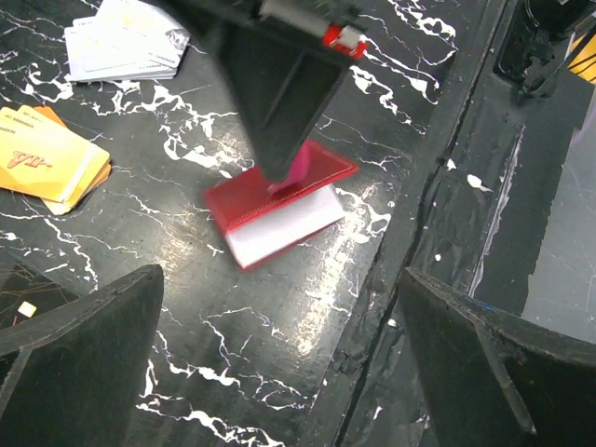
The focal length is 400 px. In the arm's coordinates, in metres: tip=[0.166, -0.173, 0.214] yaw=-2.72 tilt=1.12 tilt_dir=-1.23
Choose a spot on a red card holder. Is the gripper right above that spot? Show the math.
Red card holder: pixel (238, 204)
Spot straight below the gripper: (241, 303)
Offset right in the image ≈ -0.009 m
Offset up in the image ≈ 0.063 m
Image right, in the arm's axes = (cos(yaw), sin(yaw)) = (cos(-2.72), sin(-2.72)) = (-0.912, -0.409)
Image up, in the arm's axes = (-sin(yaw), cos(yaw)) = (0.409, -0.912)
Move = offset right × image right + offset up × image up = -0.009 × (-0.912, -0.409) + 0.063 × (0.409, -0.912) = (0.034, -0.054) m
Target = tip + move = (0.166, -0.173) + (0.034, -0.054) = (0.200, -0.227) m
Distance to move = √(0.034² + (-0.054)²) = 0.064 m
Lined up (within 0.02 m)? 0.064 ≥ 0.02, so no
